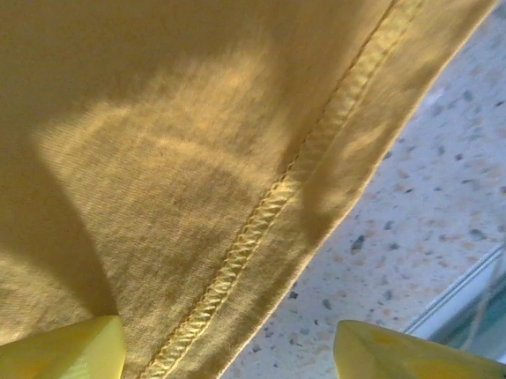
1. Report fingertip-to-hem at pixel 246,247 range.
~25mm
